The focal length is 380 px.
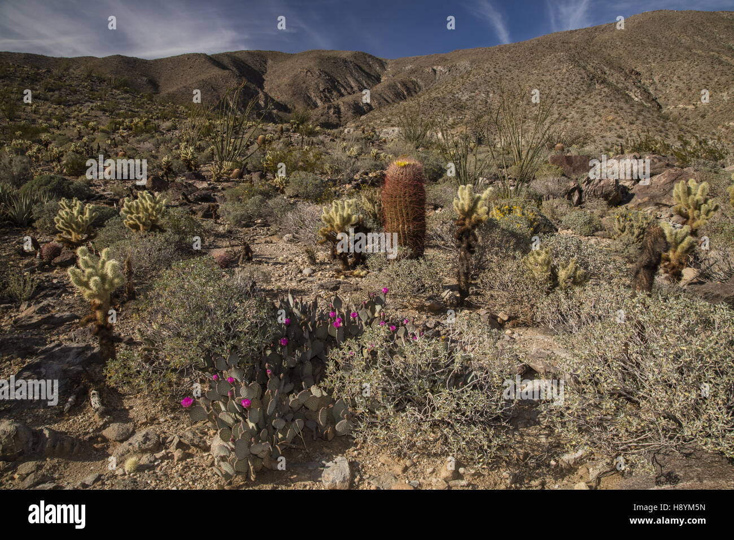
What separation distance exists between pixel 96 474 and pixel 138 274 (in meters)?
3.65

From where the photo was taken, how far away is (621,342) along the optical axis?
3.11m

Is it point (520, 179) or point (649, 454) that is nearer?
point (649, 454)

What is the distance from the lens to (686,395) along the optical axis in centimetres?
248

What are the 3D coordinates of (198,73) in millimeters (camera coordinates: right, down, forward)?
(-21222, -24706, 47875)

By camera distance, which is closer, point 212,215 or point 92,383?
point 92,383

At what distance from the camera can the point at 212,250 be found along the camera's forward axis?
7344 millimetres

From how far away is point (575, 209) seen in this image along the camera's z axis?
414 inches

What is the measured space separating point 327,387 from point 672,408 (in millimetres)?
2559

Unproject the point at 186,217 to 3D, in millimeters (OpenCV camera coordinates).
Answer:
(-3668, -1059, 7707)

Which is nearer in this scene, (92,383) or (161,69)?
(92,383)

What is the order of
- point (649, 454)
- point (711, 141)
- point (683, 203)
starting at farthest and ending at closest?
1. point (711, 141)
2. point (683, 203)
3. point (649, 454)

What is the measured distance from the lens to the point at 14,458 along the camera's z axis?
275 centimetres

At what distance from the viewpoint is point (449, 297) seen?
216 inches

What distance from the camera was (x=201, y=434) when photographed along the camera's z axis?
3.16m

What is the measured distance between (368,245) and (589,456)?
443 centimetres

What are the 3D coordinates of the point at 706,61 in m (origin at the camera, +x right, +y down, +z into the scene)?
(28.35, -17.37, 31.73)

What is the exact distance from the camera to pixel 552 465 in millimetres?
2857

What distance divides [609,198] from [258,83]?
53.2 meters

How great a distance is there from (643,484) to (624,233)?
7.24m

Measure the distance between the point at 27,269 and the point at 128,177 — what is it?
7815mm

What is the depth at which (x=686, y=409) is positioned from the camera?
8.29 ft

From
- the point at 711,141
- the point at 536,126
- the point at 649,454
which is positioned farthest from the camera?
the point at 711,141
